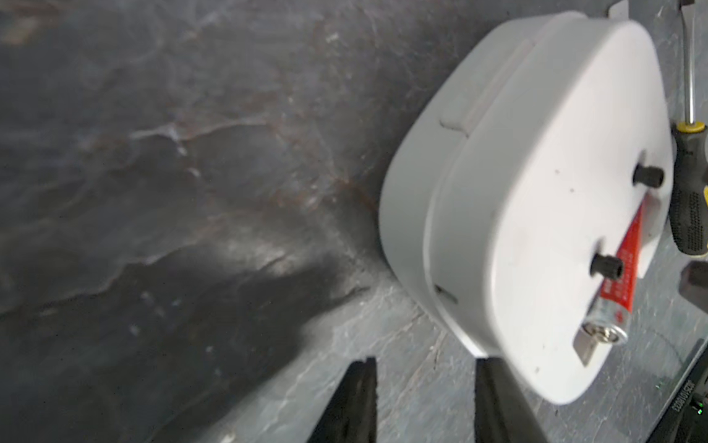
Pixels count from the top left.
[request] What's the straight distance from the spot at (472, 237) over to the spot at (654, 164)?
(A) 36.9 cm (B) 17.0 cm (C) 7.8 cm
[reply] (C)
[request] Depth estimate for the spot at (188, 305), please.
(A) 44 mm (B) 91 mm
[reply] (B)
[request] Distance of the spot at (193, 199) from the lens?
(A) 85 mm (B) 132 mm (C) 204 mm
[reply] (A)
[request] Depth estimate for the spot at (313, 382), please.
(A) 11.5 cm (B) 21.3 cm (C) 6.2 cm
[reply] (A)
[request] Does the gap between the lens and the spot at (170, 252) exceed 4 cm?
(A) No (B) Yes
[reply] (B)
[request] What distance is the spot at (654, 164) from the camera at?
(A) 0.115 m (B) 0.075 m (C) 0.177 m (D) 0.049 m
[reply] (A)
